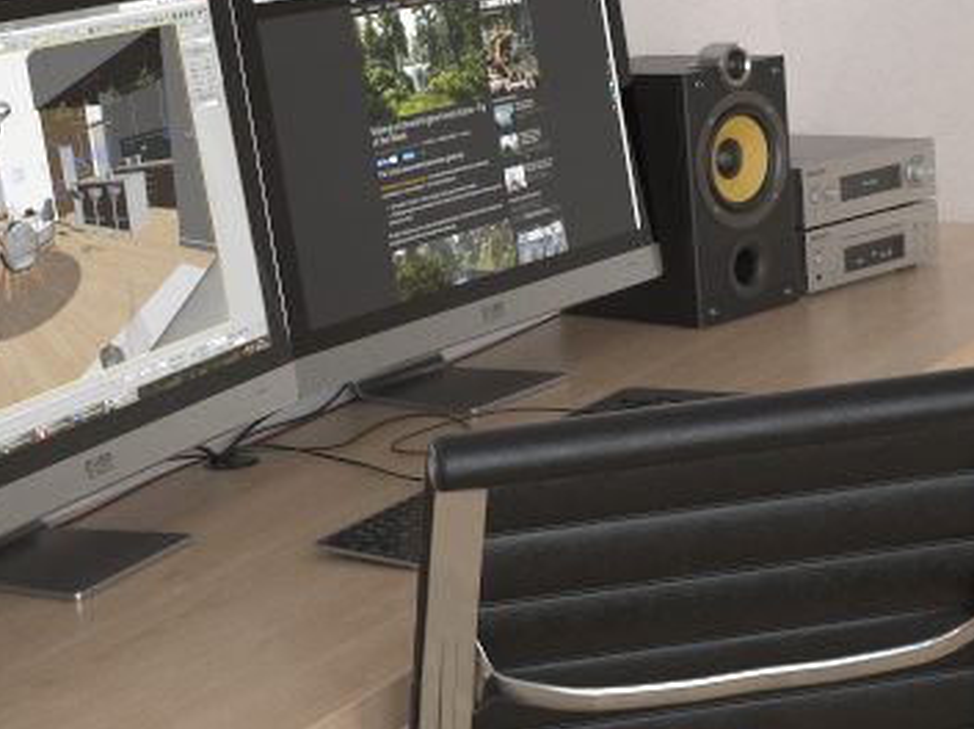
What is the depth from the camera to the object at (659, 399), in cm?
265.7
